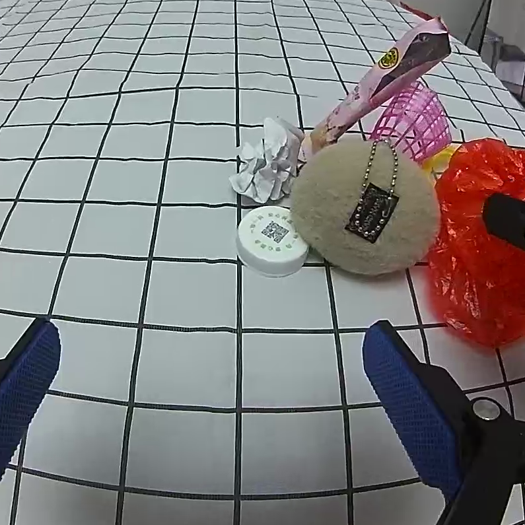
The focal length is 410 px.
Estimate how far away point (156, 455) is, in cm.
14.3
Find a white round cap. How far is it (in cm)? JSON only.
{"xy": [272, 241], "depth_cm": 20.3}
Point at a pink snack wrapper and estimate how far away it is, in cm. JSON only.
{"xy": [394, 78], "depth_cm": 20.0}
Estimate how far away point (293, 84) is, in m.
0.320
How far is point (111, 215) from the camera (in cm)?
22.8
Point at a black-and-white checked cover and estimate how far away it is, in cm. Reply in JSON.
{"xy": [14, 180], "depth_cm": 24.7}
